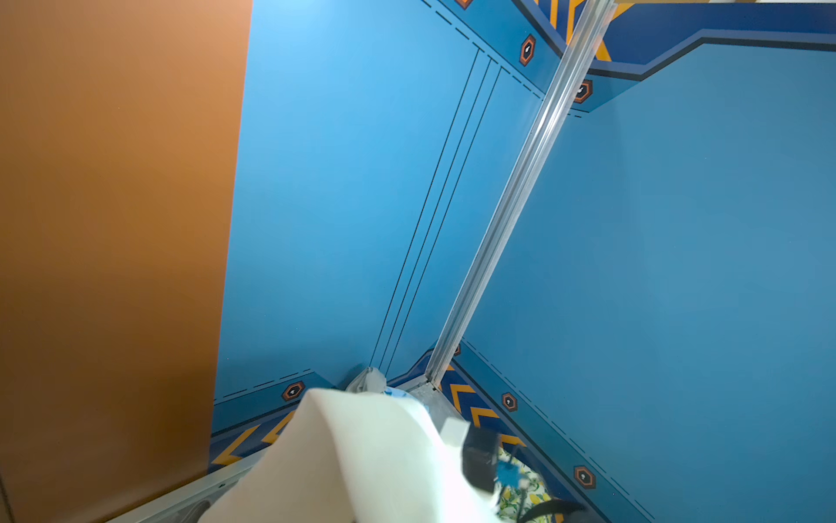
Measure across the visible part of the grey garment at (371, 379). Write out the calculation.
Real size ≈ 7.3 cm
Endpoints: (353, 379), (386, 380)
Size in the image = √((386 - 353)² + (380 - 379)²) = 33 px
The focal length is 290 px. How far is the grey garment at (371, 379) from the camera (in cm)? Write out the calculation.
Distance = focal length × real size / size in the image = 290 × 7.3 / 33 = 64.2 cm
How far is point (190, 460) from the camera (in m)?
0.487
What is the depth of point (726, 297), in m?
0.476
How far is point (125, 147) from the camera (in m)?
0.265
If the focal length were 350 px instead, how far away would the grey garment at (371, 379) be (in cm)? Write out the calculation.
Distance = focal length × real size / size in the image = 350 × 7.3 / 33 = 77.4 cm
